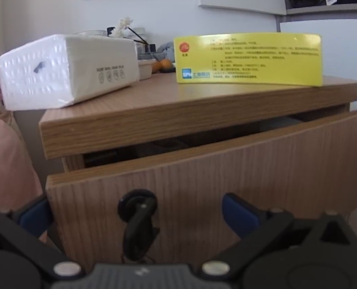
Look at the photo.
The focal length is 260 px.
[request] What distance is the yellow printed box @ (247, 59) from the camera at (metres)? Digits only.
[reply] 0.235
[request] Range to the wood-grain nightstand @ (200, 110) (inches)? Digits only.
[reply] 6.9
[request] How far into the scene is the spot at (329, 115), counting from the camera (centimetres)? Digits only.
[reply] 26.0
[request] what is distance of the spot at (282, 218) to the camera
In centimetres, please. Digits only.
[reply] 9.2
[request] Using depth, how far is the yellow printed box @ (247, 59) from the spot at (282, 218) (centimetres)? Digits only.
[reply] 18.4
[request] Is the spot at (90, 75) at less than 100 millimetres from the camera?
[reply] No.
